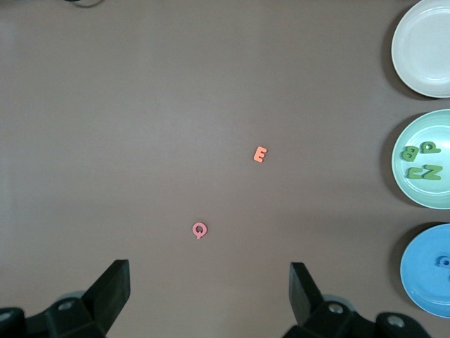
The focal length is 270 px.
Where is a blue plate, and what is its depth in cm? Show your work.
Pixel: (425, 260)
Edge pixels: (425, 231), (425, 310)
Apparent span = 310 - 231 = 79 px
True span ~ 16.6 cm
Depth = focal length * true span / apparent span = 270 * 16.6 / 79 = 56.7 cm
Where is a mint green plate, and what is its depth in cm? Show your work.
Pixel: (420, 154)
Edge pixels: (420, 116), (420, 204)
Apparent span = 204 - 116 = 88 px
True span ~ 17.7 cm
Depth = focal length * true span / apparent span = 270 * 17.7 / 88 = 54.3 cm
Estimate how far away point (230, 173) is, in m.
0.62
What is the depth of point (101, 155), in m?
0.66
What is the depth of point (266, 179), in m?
0.61
